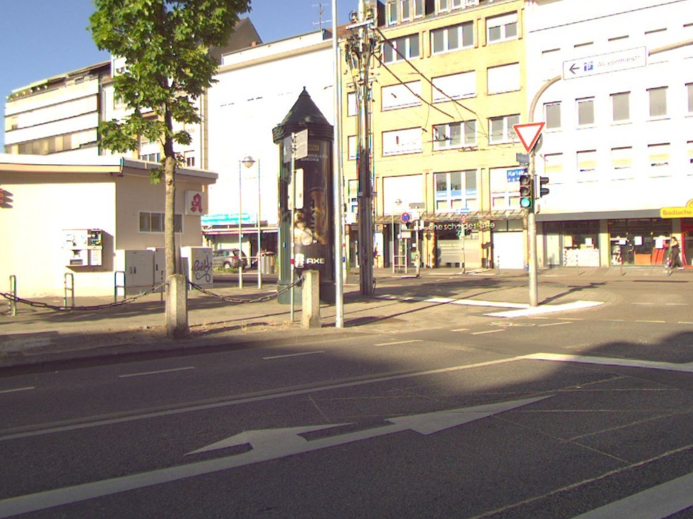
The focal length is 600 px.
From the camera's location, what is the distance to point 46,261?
16828 mm

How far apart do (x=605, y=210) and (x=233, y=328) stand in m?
29.2

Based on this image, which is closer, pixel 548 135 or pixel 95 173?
pixel 95 173

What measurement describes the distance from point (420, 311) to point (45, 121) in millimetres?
60228

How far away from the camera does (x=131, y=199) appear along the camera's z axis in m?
18.0

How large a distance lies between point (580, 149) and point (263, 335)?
1247 inches

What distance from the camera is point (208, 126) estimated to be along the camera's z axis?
50.6 m

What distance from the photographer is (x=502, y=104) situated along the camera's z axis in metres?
38.7

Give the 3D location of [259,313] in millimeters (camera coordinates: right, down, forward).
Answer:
(-1867, 1092, 12601)

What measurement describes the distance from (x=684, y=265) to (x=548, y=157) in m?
9.34

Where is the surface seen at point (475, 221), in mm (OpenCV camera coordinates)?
(8222, -2369, 39723)

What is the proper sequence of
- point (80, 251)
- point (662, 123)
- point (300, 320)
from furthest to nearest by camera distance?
point (662, 123) → point (80, 251) → point (300, 320)

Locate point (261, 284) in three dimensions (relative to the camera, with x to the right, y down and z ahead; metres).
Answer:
(-3.06, 0.87, 21.21)

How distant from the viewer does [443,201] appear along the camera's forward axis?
135ft

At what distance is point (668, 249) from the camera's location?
112ft

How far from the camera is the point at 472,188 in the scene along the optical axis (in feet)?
131

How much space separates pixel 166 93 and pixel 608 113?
32.5 metres

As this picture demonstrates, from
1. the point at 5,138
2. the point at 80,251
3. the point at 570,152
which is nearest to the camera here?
the point at 80,251

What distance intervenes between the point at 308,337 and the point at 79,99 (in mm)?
57207

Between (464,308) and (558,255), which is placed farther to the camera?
(558,255)

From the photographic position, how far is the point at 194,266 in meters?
19.9

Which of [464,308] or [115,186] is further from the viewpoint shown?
[115,186]

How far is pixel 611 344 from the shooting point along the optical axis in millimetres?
9060
